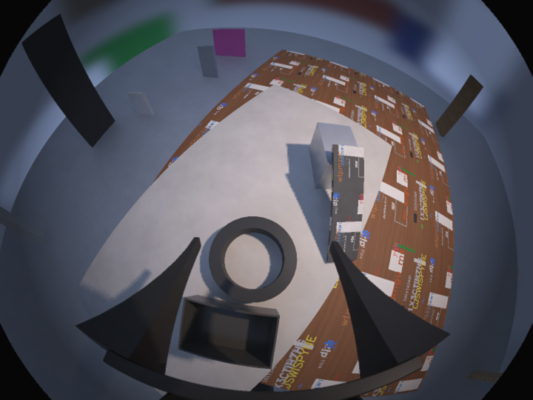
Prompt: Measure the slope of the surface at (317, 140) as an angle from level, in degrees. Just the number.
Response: 89

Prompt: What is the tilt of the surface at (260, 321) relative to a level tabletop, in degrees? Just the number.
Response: 0

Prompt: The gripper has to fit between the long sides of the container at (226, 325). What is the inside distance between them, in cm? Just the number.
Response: 6.1

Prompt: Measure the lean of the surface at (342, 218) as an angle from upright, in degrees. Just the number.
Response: 60

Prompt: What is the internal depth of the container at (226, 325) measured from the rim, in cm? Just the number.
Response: 4.4

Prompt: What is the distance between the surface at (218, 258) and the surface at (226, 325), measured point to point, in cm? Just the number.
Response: 9.0

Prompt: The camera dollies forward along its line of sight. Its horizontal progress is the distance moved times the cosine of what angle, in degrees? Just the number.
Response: 65

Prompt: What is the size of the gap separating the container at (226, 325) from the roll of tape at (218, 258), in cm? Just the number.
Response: 0.7

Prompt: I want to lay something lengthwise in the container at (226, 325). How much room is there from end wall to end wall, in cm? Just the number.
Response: 9.9

